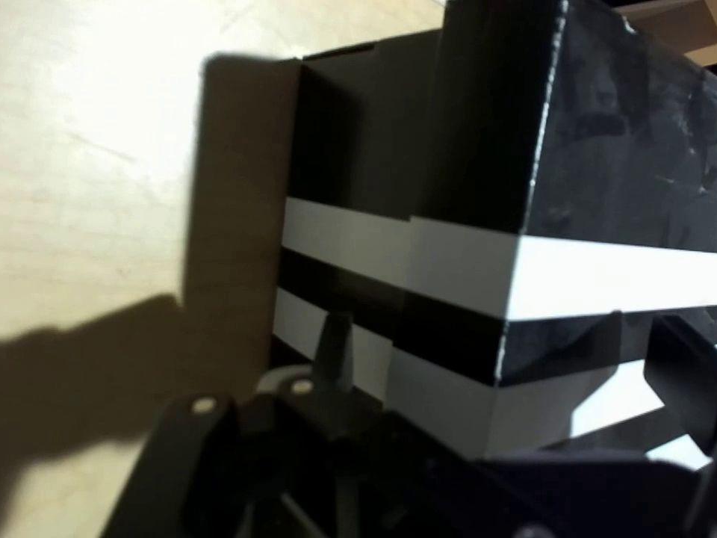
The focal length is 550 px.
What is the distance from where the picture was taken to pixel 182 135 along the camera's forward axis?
0.666 feet

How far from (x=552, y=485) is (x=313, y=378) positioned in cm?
5.3

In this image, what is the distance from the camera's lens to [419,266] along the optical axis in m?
0.14

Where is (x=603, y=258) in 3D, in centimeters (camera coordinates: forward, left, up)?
(14.4, -6.6, 0.3)

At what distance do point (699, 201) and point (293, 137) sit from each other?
151 mm

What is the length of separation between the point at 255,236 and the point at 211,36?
76mm

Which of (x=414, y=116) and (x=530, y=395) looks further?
(x=414, y=116)

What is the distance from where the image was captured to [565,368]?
0.14 meters

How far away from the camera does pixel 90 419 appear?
208 mm

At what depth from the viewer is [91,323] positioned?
0.657 feet

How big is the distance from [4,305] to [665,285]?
0.21 metres

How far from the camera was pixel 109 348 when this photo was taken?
0.21m

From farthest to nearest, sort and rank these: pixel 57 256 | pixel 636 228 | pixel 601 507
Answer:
pixel 57 256 → pixel 636 228 → pixel 601 507

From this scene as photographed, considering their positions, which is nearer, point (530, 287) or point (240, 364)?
point (530, 287)

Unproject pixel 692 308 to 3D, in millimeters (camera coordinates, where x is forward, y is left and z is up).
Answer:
(189, -120, -14)

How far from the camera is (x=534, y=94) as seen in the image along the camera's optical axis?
11.6cm

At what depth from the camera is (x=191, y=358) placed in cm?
22.5

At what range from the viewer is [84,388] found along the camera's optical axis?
204 millimetres

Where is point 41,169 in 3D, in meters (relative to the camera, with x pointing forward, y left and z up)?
(0.181, 0.100, 0.031)

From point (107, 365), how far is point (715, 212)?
22.4 centimetres

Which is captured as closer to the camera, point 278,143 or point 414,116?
point 414,116

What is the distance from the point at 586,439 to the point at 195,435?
0.377ft

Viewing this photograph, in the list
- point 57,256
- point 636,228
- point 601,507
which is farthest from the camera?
point 57,256
